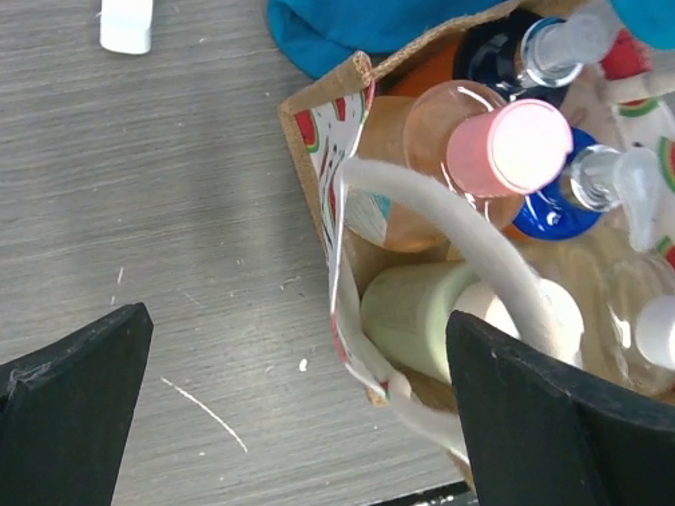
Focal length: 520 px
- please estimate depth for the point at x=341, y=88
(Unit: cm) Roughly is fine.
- About 24 cm.
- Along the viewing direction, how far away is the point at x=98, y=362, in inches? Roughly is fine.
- About 4 in.
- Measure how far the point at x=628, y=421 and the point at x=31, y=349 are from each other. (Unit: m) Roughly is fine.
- About 0.35 m.
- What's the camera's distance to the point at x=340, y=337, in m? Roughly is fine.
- About 0.24 m.
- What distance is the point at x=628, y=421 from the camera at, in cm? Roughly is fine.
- About 7 cm.
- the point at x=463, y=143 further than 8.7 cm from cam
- Yes.
